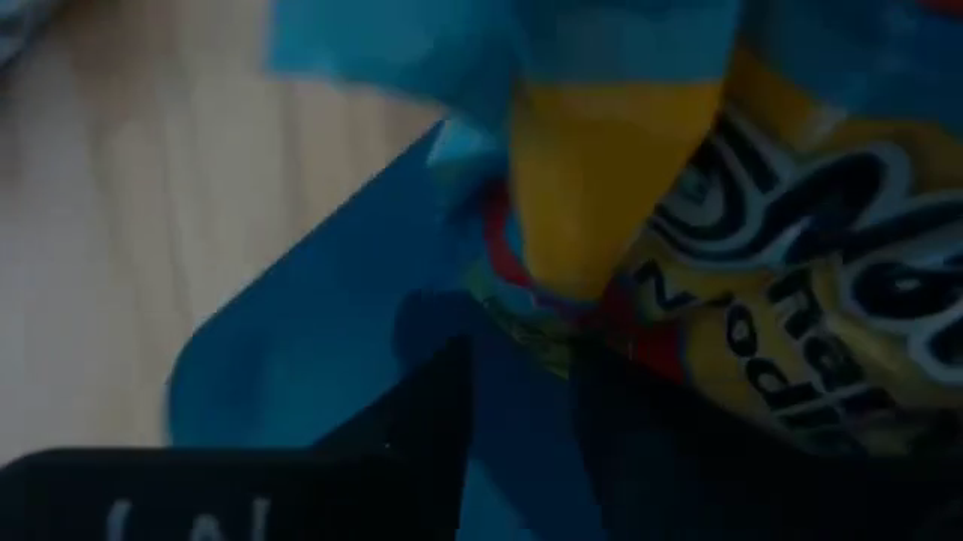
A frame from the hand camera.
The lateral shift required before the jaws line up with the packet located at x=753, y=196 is 1 inch to the right.
